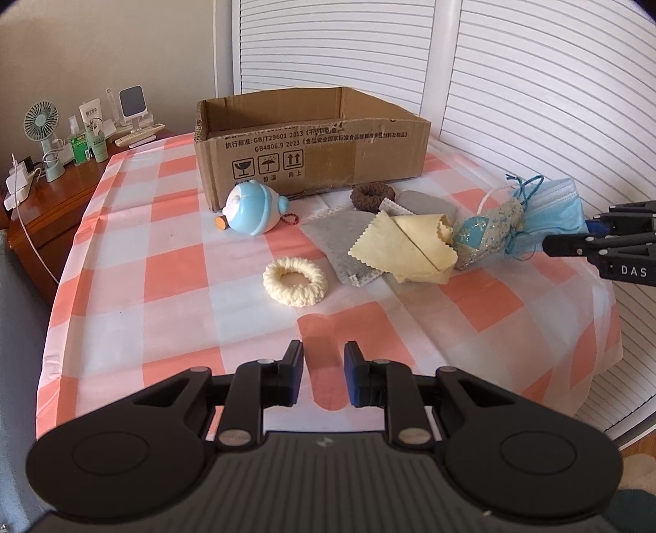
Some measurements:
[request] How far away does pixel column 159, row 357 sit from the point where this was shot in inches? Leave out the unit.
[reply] 6.9
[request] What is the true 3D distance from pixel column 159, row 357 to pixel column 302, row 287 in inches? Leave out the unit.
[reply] 4.3
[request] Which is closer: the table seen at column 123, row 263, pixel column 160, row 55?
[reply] table seen at column 123, row 263
